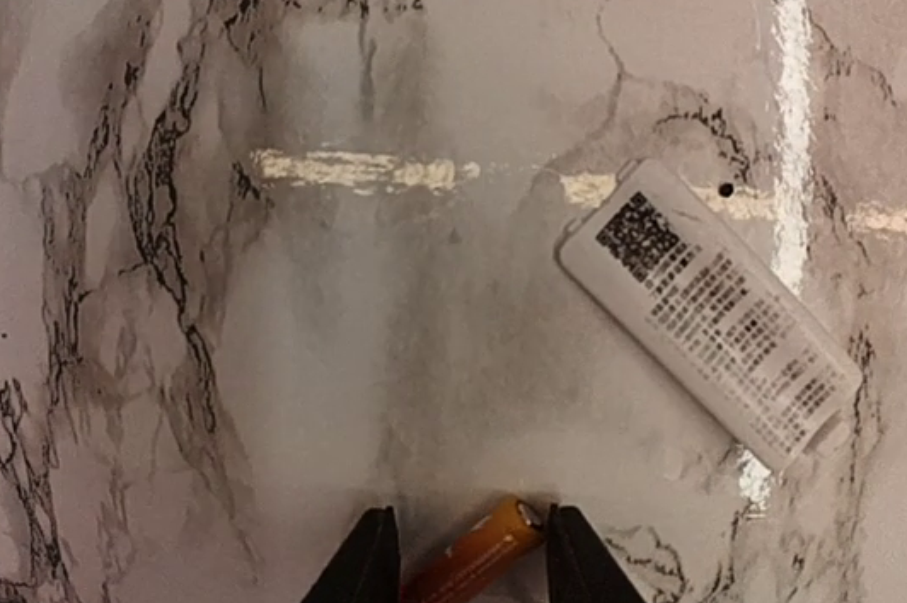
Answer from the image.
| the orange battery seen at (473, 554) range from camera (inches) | 3.5 |
